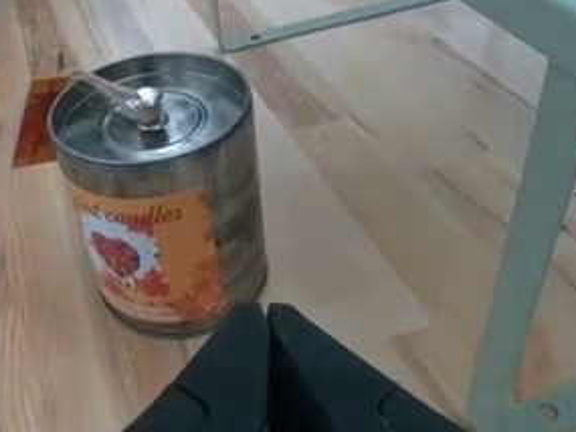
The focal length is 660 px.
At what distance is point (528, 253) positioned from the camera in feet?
0.571

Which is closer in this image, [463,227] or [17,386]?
[17,386]

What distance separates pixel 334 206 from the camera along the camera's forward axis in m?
0.324

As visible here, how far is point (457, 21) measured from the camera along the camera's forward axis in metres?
0.464

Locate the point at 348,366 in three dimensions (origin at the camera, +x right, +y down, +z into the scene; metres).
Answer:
(0.007, 0.018, 0.080)

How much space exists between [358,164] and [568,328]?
0.423ft

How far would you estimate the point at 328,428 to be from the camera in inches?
2.65

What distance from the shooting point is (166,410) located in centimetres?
6.6

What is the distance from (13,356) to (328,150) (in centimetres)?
19.1

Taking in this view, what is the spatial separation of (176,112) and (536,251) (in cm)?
12.4

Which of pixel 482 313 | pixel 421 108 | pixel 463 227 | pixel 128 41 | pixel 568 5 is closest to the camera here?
pixel 568 5

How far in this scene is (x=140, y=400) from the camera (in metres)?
0.242

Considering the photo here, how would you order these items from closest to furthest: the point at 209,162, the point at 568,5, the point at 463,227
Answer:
the point at 568,5 < the point at 209,162 < the point at 463,227

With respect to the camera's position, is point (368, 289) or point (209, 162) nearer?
point (209, 162)

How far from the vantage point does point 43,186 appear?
1.126ft

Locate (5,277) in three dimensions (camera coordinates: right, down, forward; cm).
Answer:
(-13.1, 2.9, 29.3)

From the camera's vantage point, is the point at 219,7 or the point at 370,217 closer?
the point at 370,217

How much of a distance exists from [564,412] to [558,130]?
12.7 centimetres

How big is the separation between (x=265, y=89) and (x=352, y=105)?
0.055 m

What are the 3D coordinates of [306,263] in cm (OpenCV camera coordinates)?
(0.7, 2.1, 29.6)

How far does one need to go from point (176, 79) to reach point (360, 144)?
0.460 feet

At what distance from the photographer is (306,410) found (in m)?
0.074

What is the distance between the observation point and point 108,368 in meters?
0.254
